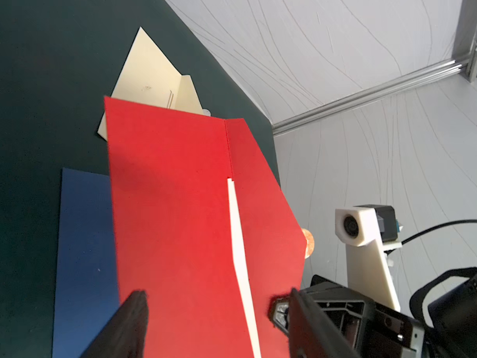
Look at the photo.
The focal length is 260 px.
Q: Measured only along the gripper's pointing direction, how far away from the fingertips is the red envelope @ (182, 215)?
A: 7.1cm or so.
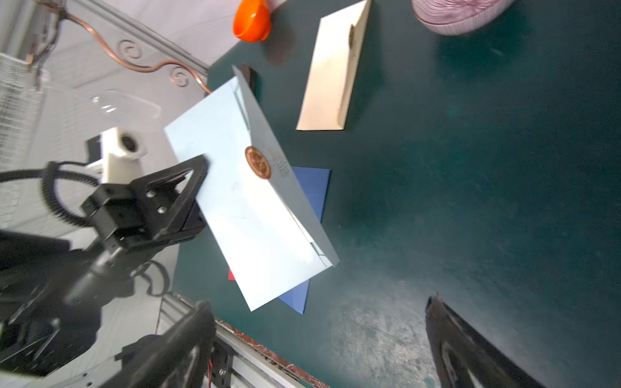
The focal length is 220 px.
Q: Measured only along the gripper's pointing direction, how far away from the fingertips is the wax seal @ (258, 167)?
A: 11.8cm or so.
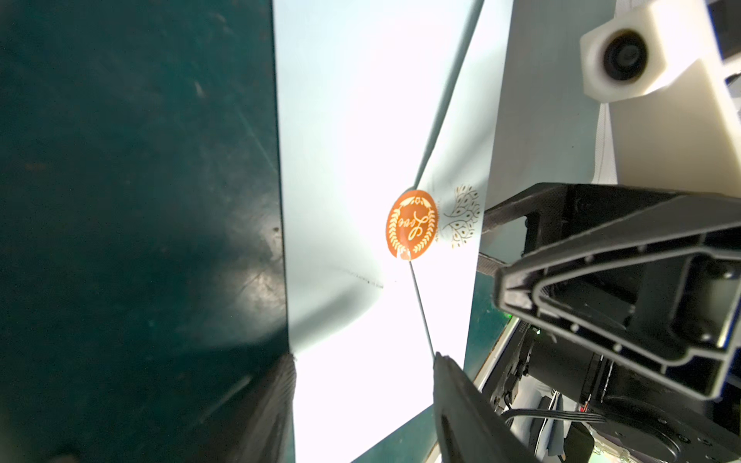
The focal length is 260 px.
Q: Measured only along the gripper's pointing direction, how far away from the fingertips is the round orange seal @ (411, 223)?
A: 4.8cm or so.
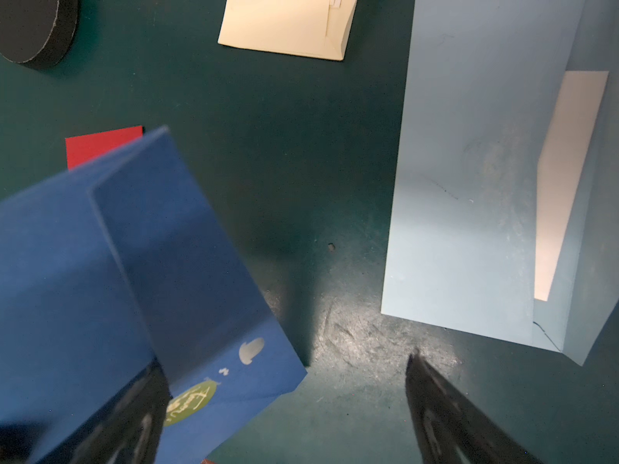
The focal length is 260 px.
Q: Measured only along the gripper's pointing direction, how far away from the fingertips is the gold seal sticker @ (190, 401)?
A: 1.2cm or so.
